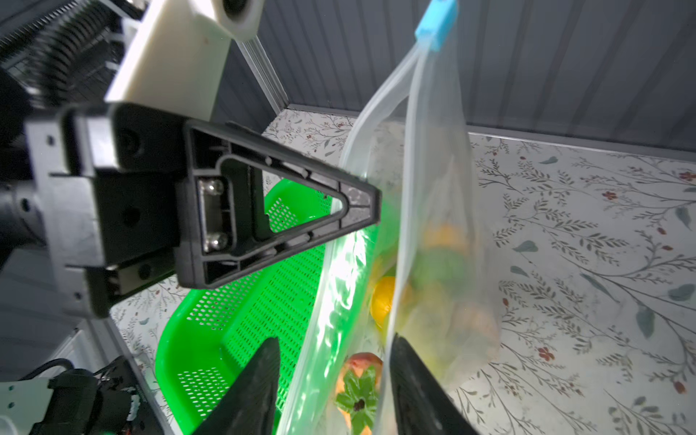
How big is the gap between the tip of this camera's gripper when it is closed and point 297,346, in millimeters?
341

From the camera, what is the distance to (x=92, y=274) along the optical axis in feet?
0.256

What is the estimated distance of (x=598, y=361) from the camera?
278 millimetres

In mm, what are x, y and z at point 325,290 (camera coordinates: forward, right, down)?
(120, -5, 36)

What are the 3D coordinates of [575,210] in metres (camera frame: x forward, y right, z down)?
(0.367, 0.362, -0.002)

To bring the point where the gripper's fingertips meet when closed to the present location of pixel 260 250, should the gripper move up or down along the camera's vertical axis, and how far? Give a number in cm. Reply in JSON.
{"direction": "up", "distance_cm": 3.5}

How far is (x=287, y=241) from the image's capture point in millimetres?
109

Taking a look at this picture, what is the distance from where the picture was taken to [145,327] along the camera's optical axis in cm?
52.2

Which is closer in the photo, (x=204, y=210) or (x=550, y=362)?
(x=204, y=210)

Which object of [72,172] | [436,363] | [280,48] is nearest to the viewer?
[72,172]

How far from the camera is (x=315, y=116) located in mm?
735

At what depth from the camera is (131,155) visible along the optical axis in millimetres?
76

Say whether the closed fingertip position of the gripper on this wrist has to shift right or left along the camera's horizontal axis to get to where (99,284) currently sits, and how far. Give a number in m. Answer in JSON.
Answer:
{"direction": "left", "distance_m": 0.076}

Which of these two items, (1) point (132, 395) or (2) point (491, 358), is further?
(1) point (132, 395)

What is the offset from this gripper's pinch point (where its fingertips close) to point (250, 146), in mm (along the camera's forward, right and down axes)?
(4, -33, -75)

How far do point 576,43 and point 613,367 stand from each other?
1.319 ft

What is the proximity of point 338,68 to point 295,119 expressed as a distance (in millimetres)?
202

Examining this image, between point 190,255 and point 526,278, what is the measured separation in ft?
1.355

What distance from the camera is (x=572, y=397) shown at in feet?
0.884

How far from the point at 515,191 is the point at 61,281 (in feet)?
1.703

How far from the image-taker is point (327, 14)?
1.763 ft

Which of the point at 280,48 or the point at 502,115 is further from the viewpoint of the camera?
the point at 280,48

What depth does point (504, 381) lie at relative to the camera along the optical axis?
0.294 meters

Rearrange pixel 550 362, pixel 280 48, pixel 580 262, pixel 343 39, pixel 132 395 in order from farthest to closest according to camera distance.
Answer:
1. pixel 280 48
2. pixel 343 39
3. pixel 132 395
4. pixel 580 262
5. pixel 550 362

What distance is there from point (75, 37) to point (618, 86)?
60.4 centimetres

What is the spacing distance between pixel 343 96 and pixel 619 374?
702 mm

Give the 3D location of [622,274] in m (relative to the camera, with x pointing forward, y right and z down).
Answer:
(0.310, 0.365, 0.075)
